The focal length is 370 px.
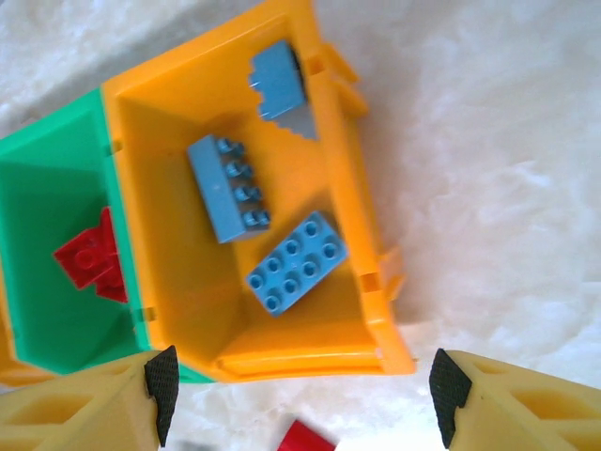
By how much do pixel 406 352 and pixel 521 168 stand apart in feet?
0.361

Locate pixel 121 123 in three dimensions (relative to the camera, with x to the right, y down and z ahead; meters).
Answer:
(-0.092, -0.054, 0.188)

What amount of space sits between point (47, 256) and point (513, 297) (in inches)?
11.71

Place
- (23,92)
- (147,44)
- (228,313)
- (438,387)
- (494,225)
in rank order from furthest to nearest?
1. (23,92)
2. (147,44)
3. (228,313)
4. (494,225)
5. (438,387)

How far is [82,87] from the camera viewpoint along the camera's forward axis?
313 mm

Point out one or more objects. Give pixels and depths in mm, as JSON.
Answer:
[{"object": "orange bin", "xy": [310, 357], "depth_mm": 194}]

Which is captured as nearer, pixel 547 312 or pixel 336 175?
pixel 336 175

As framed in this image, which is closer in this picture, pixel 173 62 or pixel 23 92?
pixel 173 62

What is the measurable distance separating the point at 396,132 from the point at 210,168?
11.1 centimetres

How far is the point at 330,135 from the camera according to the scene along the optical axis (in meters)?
0.146

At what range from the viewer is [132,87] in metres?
0.184

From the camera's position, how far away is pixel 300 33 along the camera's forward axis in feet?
0.483

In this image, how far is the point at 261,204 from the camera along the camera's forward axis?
9.55 inches

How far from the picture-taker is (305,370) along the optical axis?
20.2 cm

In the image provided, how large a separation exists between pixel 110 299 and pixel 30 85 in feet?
0.740

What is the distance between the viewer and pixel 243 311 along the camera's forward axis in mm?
248

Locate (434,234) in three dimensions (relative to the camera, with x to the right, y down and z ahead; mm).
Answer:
(75, 3, 206)

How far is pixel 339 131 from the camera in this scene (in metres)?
0.145
